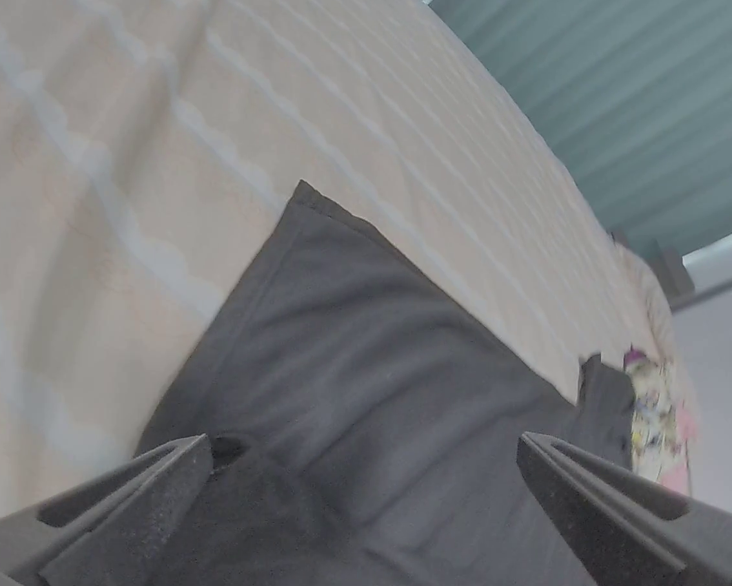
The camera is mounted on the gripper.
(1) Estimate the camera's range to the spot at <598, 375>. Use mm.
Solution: 397 mm
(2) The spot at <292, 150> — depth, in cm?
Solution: 21.0 cm
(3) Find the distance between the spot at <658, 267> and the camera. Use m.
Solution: 1.386 m
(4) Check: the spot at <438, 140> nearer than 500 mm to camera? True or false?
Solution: True
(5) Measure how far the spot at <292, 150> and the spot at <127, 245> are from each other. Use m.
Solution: 0.125 m
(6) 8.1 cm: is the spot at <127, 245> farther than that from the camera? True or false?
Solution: True
